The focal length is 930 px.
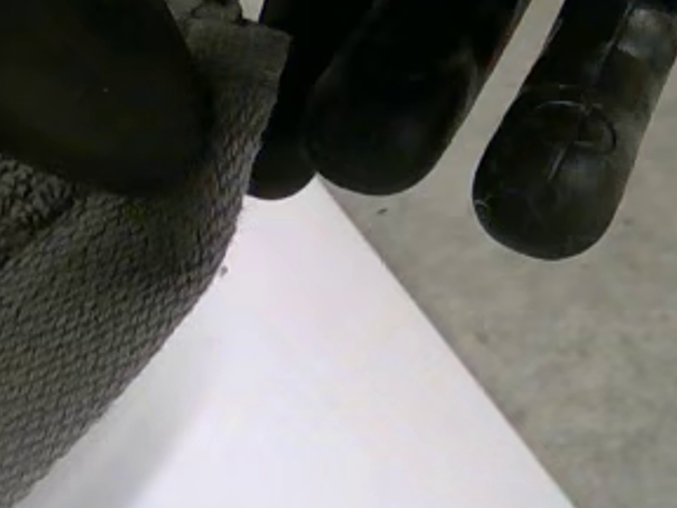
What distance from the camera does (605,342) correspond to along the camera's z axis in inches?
21.43

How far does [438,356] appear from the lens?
0.536 metres

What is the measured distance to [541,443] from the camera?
571mm

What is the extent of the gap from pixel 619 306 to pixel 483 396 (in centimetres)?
9.3

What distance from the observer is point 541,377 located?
1.831ft

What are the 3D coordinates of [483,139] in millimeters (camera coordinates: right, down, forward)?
(78, -63, 521)

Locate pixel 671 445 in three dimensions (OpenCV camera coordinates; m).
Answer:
(0.192, 0.111, 0.556)

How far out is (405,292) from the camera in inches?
21.74

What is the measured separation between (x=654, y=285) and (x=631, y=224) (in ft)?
0.124

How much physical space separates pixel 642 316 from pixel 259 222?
23.0 cm

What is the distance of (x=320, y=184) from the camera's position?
1.769 ft

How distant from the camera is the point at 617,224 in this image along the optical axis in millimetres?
522

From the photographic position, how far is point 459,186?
532mm

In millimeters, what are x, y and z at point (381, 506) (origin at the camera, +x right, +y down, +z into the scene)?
(18, 106, 391)

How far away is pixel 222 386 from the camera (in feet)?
1.129
